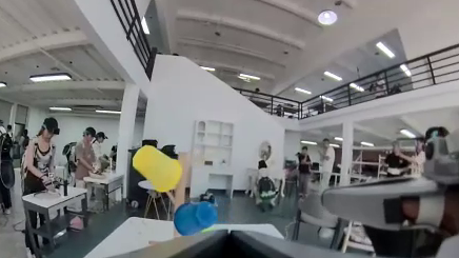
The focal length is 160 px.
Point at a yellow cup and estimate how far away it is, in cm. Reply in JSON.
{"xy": [153, 163], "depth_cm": 26.3}
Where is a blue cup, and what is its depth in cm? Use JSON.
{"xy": [193, 218], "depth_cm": 28.3}
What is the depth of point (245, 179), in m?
4.283
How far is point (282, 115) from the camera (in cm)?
638.7
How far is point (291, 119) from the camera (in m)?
6.065
